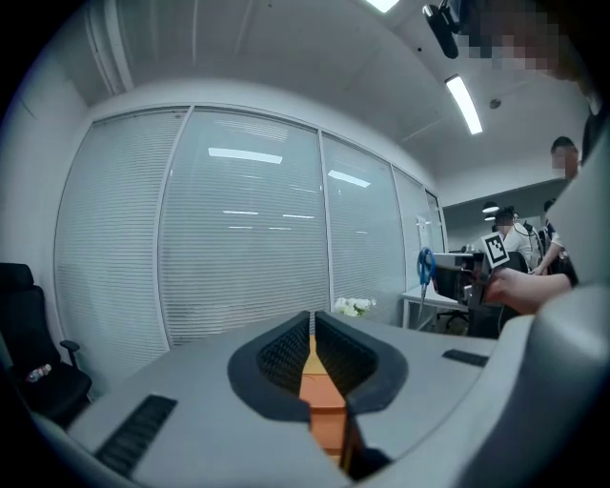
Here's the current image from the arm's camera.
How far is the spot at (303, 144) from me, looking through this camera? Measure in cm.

107 cm

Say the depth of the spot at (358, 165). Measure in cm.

133 cm

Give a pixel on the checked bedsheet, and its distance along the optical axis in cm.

Not in view

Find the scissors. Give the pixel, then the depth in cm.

(426, 269), 25 cm

